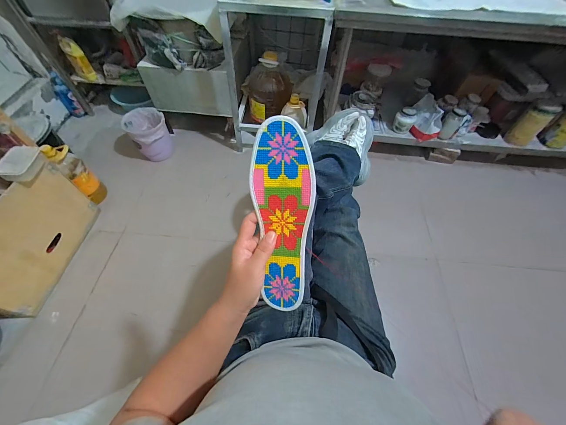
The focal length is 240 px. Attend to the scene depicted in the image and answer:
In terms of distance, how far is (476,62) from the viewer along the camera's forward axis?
123.0 centimetres

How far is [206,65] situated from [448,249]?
154.0 centimetres

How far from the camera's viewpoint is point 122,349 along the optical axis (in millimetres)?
950

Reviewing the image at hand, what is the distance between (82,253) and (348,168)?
4.110ft

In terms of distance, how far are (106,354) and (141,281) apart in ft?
0.935

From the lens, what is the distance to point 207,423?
194 mm

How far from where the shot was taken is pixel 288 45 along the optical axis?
64.28 inches

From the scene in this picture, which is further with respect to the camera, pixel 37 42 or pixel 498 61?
pixel 37 42

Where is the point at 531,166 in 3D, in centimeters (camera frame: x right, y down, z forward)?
(136.5, -25.2, 133.0)

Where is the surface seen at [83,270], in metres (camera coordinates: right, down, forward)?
(-0.900, 0.262, 1.093)

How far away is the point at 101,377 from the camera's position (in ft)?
2.959

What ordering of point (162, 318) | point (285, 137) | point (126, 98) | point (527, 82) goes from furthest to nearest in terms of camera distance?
point (126, 98), point (527, 82), point (162, 318), point (285, 137)

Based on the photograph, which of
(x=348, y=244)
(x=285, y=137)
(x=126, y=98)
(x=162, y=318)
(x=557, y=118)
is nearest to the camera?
(x=285, y=137)

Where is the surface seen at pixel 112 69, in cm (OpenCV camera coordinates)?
(-106.3, -88.7, 150.8)

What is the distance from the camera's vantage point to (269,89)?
4.272 feet

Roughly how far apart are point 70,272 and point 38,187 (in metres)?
0.395

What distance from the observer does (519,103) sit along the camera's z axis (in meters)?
1.190

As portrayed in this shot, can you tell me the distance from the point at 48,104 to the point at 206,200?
1241mm

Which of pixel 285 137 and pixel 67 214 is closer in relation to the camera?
pixel 285 137

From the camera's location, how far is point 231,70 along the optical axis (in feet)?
3.698

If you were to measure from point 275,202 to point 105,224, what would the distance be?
126.8cm

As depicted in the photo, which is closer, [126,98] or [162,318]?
[162,318]

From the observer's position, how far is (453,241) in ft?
4.038
